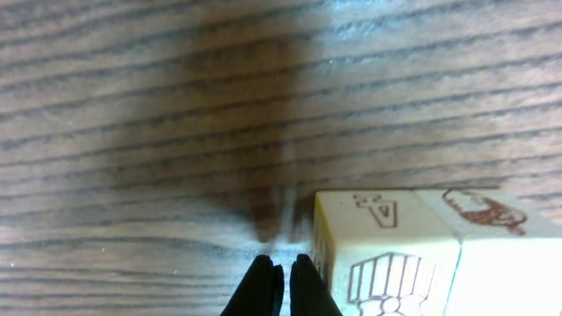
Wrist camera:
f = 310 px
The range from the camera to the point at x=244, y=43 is 3 inches.
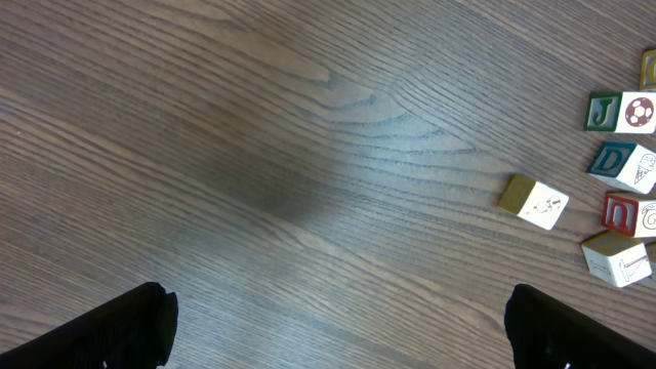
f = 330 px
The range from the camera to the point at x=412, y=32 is 10 inches.
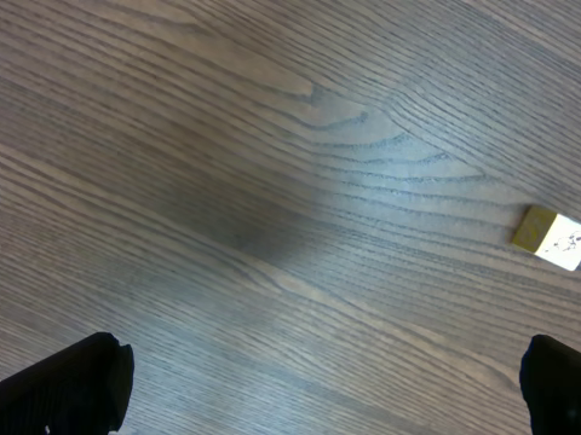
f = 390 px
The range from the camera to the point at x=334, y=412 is 12 inches.
